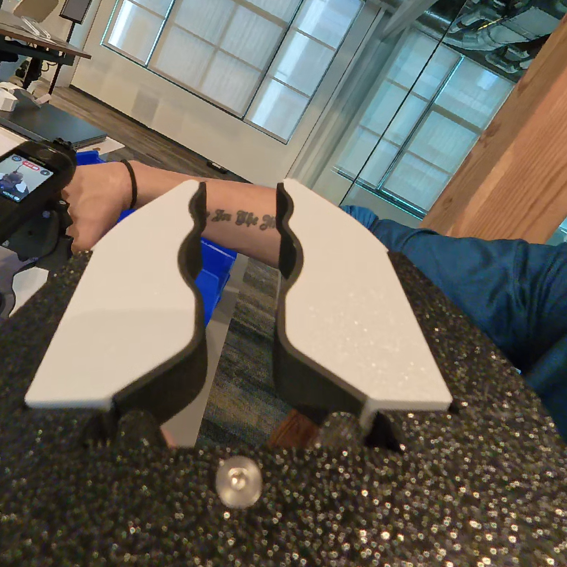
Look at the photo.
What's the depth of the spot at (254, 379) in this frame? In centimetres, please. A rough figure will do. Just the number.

187

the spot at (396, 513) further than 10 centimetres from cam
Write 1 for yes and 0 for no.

0

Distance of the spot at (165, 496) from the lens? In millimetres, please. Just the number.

52

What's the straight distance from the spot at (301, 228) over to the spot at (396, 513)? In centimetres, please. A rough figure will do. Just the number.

6

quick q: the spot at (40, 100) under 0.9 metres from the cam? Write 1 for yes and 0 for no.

1

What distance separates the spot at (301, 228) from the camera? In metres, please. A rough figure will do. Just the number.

0.10

